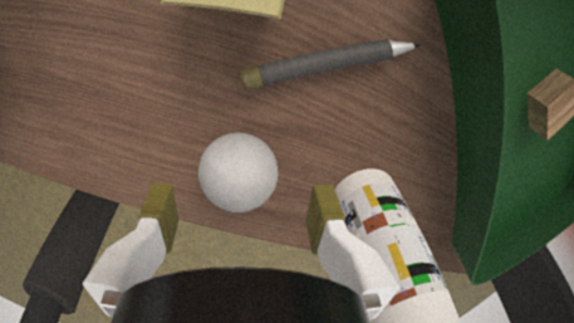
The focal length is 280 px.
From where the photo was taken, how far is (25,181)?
118.5 centimetres

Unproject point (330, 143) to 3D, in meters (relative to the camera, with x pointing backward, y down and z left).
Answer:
(-0.173, -0.011, -0.028)

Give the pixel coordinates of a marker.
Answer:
(323, 62)

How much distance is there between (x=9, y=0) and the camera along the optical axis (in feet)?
0.272

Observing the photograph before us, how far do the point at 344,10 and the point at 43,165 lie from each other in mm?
231

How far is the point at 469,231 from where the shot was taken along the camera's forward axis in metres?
0.207

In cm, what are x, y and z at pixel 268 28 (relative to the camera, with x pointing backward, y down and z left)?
(-12.9, -6.7, 0.8)

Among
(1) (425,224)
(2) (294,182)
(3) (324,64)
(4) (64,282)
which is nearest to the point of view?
(3) (324,64)

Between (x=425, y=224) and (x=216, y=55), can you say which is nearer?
(x=216, y=55)

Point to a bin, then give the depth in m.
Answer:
[487,89], 0.119 m

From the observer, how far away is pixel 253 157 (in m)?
0.133

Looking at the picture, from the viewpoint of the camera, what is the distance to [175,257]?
1.693 m

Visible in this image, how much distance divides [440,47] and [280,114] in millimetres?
108

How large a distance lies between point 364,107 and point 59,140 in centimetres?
20.3

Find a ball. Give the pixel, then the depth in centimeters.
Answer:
[238,172], 12.9 centimeters

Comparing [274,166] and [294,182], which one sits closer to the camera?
[274,166]

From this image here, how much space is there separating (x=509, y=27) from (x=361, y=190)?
0.518 ft

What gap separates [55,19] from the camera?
3.97 inches

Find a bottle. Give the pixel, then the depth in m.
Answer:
[420, 301], 0.107 m

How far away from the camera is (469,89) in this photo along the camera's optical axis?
0.454ft

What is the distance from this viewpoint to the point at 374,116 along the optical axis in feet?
0.541
